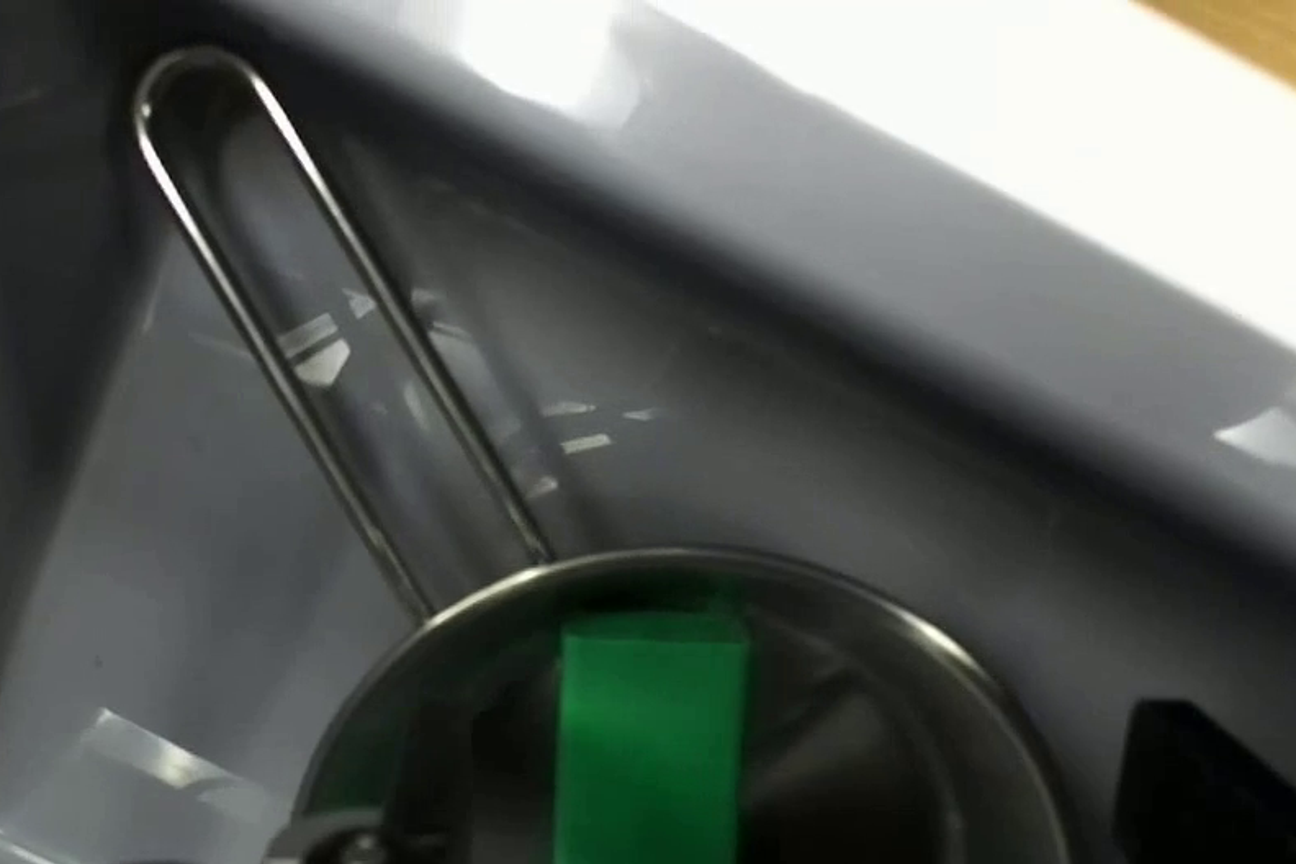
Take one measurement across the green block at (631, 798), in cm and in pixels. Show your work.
True span ~ 2.8 cm
Opposite edges: (553, 793), (738, 805)
Apparent span = sqrt((738 - 553)**2 + (805 - 793)**2) = 185 px
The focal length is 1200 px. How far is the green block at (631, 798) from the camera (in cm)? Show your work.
Distance = focal length * true span / apparent span = 1200 * 2.8 / 185 = 18.2 cm
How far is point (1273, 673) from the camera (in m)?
0.188
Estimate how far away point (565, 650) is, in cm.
17.9
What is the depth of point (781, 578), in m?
0.169
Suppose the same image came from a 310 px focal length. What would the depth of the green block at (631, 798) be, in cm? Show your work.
Distance = focal length * true span / apparent span = 310 * 2.8 / 185 = 4.7 cm
